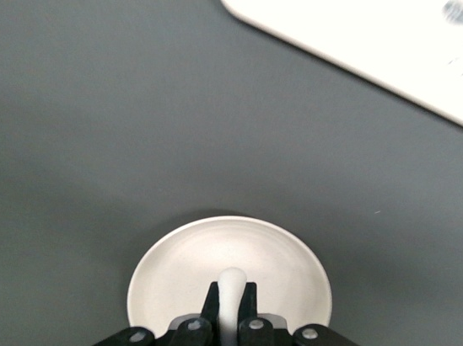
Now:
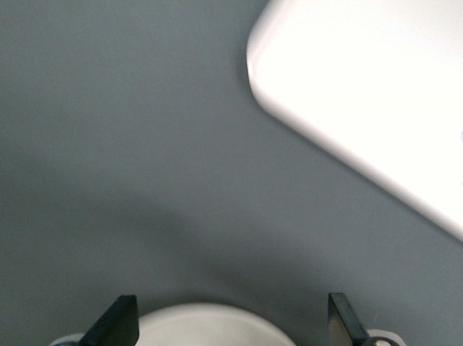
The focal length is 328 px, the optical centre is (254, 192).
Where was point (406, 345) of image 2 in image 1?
[413, 233]
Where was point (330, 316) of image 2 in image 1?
on the gripper
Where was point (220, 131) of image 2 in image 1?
[203, 52]
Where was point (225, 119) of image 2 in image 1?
[205, 38]
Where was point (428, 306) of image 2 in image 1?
[430, 193]
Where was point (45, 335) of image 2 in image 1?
[89, 264]
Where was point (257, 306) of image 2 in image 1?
[267, 214]
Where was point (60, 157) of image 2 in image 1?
[64, 103]
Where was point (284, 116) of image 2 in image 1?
[261, 25]
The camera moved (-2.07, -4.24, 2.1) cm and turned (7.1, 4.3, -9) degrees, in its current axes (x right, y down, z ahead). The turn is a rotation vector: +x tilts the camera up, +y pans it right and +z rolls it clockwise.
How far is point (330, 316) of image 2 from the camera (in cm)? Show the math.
In image 1: it moves with the camera, so can't triangulate
Depth ≈ 14.6 cm
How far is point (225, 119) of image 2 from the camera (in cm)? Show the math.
In image 1: (205, 38)
Lens distortion: small
With the camera's turn undone = (205, 38) rotated by (-7.1, -4.3, 9) degrees = (203, 76)
Parallax in y = 76 − 119 = -43 px
Pixels from centre = 76 − 192 = -116 px
Depth = (focal length × move down − pixels from centre × move ahead) ÷ parallax = (328 × (-4.24) − (-116) × 2.1) ÷ (-43) = (-1390.72 − (-243.6)) ÷ (-43) = -1147.12 ÷ (-43) = 26.7 cm
